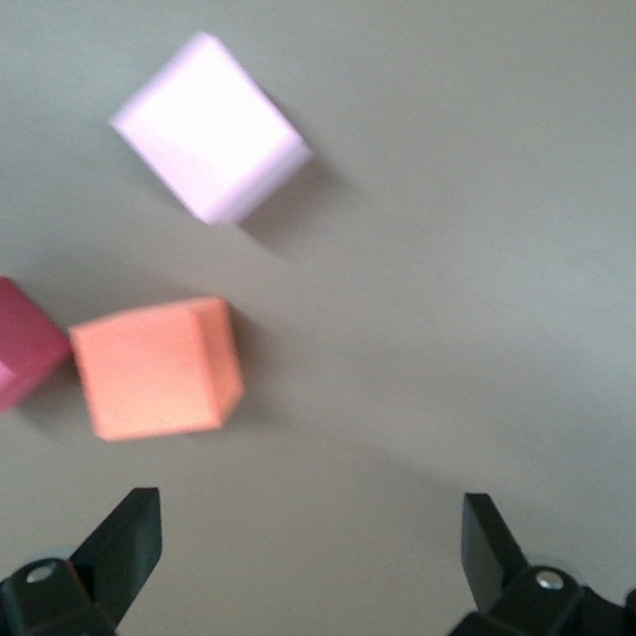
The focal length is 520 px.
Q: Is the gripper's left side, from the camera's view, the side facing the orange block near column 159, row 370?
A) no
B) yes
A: B
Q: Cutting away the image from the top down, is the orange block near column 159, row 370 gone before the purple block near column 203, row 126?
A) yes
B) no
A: B
